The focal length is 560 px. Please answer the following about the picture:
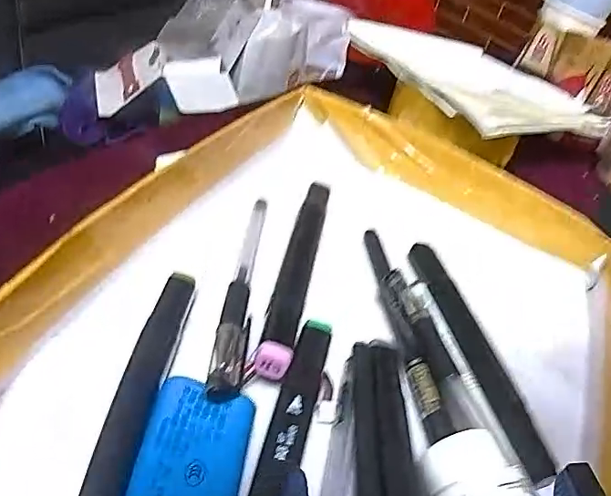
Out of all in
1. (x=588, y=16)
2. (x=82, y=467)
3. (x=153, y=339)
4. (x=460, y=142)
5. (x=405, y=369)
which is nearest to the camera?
(x=82, y=467)

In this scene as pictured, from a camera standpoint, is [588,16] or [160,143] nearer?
[160,143]

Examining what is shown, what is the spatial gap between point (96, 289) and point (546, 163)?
15.77 inches

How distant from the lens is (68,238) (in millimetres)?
201

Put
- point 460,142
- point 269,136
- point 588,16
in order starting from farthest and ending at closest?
point 588,16 → point 460,142 → point 269,136

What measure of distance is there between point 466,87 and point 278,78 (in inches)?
24.93

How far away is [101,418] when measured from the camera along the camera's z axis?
0.190 m

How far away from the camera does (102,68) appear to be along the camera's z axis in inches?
40.05

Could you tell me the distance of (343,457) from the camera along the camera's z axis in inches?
7.65

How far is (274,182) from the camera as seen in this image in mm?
324

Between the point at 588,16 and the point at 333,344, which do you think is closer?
the point at 333,344

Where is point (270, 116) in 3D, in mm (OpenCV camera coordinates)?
(-23, -78, 327)

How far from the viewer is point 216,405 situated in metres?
0.185

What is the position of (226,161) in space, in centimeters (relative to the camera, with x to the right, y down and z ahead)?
(-4.4, -4.7, 30.2)

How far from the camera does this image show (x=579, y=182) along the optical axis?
0.459 m

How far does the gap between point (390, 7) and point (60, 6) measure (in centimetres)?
66.2

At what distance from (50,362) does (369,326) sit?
14.2 cm

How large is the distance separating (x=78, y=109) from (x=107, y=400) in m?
0.868

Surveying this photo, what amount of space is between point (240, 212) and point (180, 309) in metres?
0.085

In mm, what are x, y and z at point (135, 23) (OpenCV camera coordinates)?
(-376, -476, 1088)

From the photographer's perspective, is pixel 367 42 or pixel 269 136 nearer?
pixel 269 136

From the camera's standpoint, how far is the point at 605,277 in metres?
0.306

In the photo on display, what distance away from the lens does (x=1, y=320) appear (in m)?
0.175
